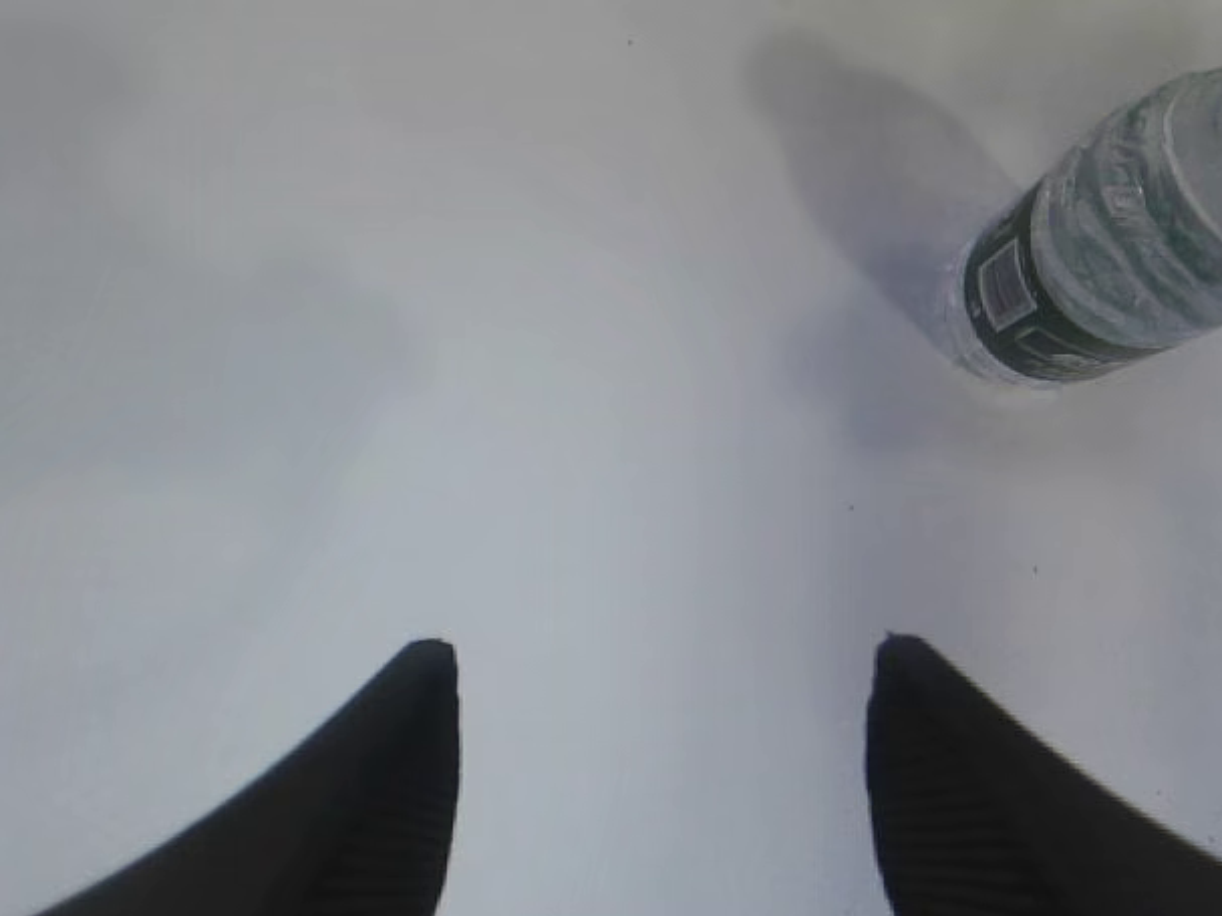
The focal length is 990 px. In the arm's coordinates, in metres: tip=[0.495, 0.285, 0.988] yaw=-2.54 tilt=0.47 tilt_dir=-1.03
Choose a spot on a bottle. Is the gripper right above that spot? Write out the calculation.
Bottle: at (1148, 240)
Spot straight below the gripper: (634, 610)
Offset right in the image ≈ 0.114 m
Offset up in the image ≈ 0.090 m
Image right, in the arm's axes = (cos(yaw), sin(yaw)) = (cos(-2.54), sin(-2.54)) = (-0.824, -0.566)
Image up, in the arm's axes = (-sin(yaw), cos(yaw)) = (0.566, -0.824)
Move = offset right × image right + offset up × image up = 0.114 × (-0.824, -0.566) + 0.090 × (0.566, -0.824) = (-0.043, -0.139) m
New position = tip + move = (0.495, 0.285) + (-0.043, -0.139) = (0.452, 0.146) m
Distance to move = √((-0.043)² + (-0.139)²) = 0.145 m
Lined up (within 0.02 m)? 0.145 ≥ 0.02, so no
